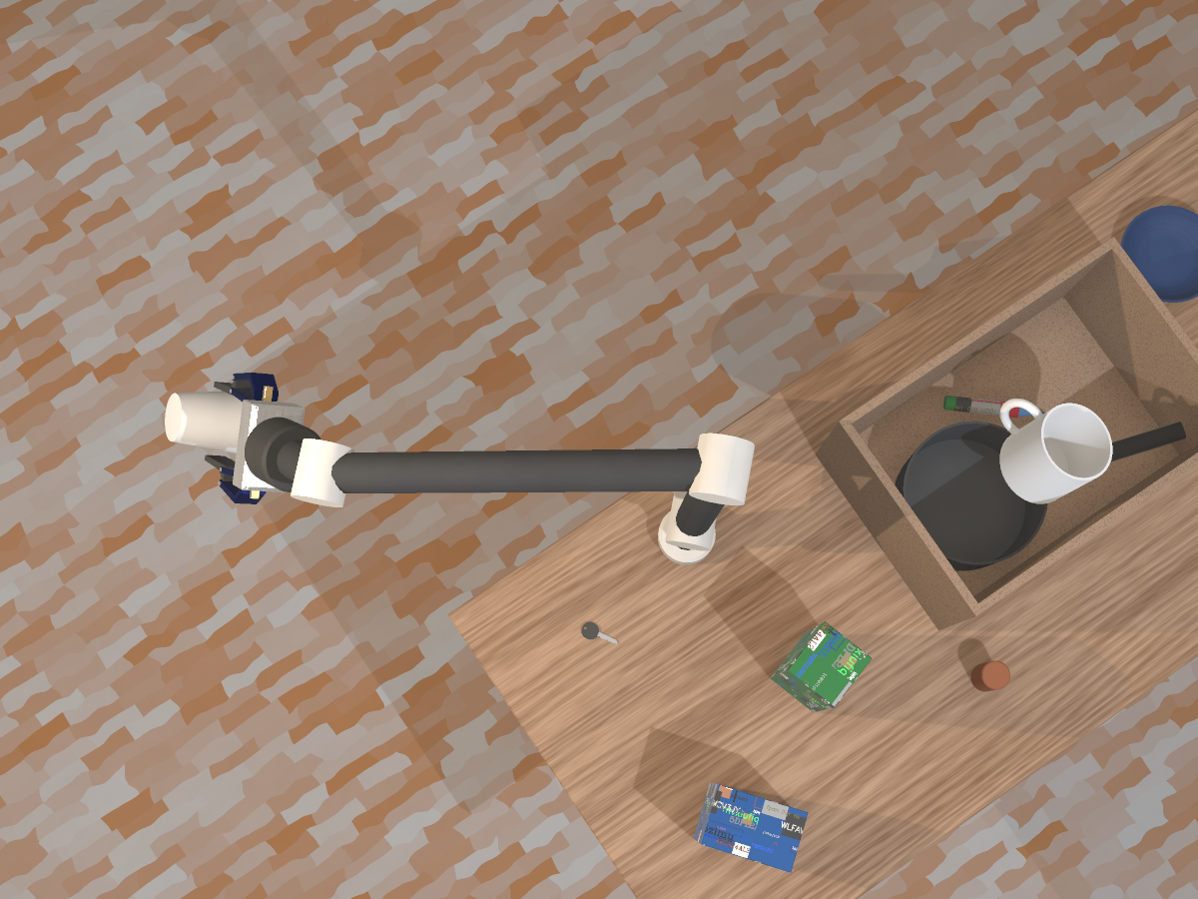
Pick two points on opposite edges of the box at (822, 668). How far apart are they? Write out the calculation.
True size ≈ 7.4 cm
Endpoints: (794, 647), (848, 689)
Size in pixels = √((848 - 794)² + (689 - 647)²) = 68 px
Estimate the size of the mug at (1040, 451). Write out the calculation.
True size ≈ 12.2 cm
Endpoints: (1000, 450), (1111, 453)
Size in pixels = √((1111 - 1000)² + (453 - 450)²) = 111 px
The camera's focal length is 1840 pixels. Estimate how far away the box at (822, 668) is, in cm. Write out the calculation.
Distance = focal length × true size / size in pixels = 1840 × 7.4 / 68 = 200.2 cm
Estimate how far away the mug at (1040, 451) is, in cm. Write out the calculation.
Distance = focal length × true size / size in pixels = 1840 × 12.2 / 111 = 202.2 cm
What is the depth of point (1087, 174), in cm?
323.6
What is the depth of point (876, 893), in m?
3.028
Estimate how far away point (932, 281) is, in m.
3.203
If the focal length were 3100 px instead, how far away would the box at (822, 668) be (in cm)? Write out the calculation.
Distance = focal length × true size / size in pixels = 3100 × 7.4 / 68 = 337.4 cm
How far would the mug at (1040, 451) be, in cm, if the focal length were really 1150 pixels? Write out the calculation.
Distance = focal length × true size / size in pixels = 1150 × 12.2 / 111 = 126.4 cm
